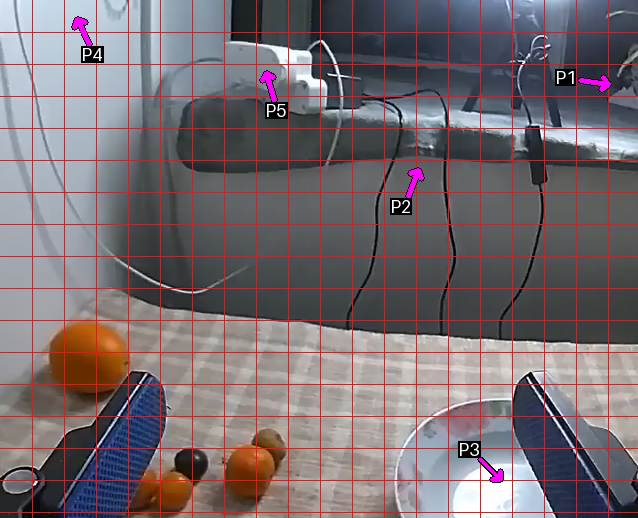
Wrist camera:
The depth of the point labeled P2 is 580 millimetres.
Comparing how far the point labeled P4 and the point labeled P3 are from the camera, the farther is the point labeled P4.
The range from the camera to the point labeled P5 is 552 millimetres.
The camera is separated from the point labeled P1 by 1127 millimetres.
